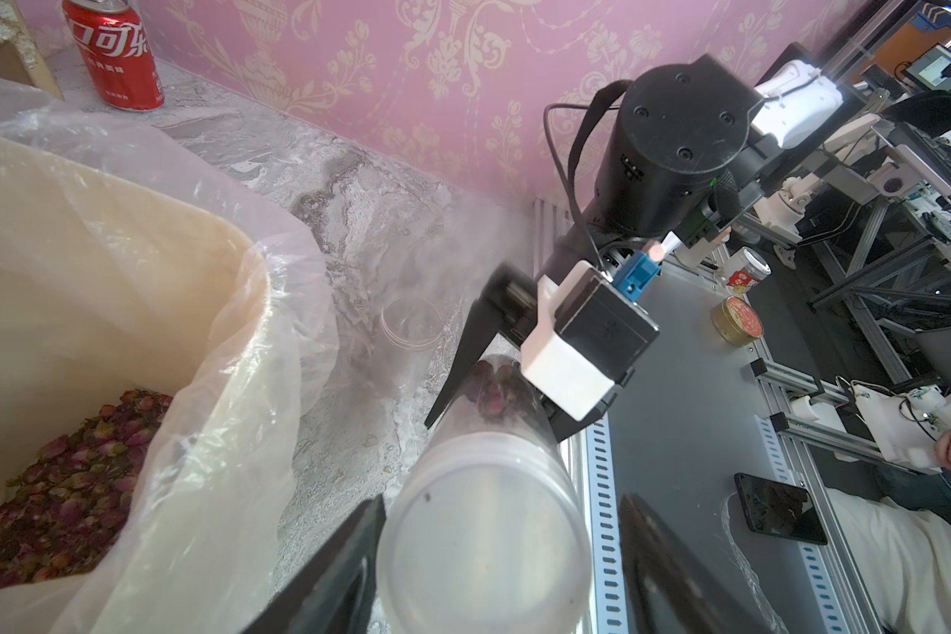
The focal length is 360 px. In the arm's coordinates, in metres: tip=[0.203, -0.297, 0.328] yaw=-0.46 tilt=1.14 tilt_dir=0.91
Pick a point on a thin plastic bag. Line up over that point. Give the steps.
Thin plastic bag: at (262, 356)
Going straight down, the gripper lands at: (373, 569)
Gap right in the picture ~ -0.082 m
Gap up in the picture ~ 0.057 m
Picture right, in the arm's axes = (cos(yaw), sin(yaw)) = (cos(-0.46), sin(-0.46)) = (0.896, -0.444)
Picture up, in the arm's axes = (-sin(yaw), cos(yaw)) = (0.444, 0.896)
Move = gap right * picture right + gap up * picture up = -0.082 * (0.896, -0.444) + 0.057 * (0.444, 0.896) = (-0.048, 0.087) m
Target = tip + move = (0.203, -0.297) + (-0.048, 0.087) = (0.155, -0.210) m
Length of the move = sqrt((-0.048)**2 + 0.087**2) = 0.099 m
Lined up before the move (within 0.02 m)? 0.099 >= 0.02, so no
